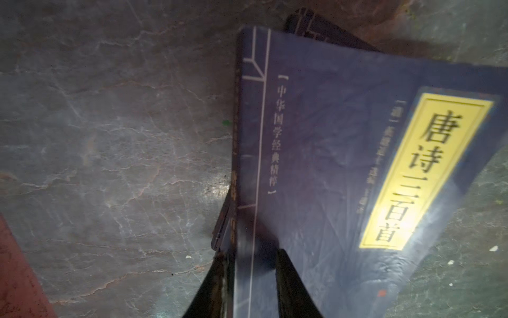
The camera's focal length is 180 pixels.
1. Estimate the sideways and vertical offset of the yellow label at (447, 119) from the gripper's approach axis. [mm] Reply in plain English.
Shift 94 mm to the right and 64 mm up.
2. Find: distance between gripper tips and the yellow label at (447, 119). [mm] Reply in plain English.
Distance is 117 mm.
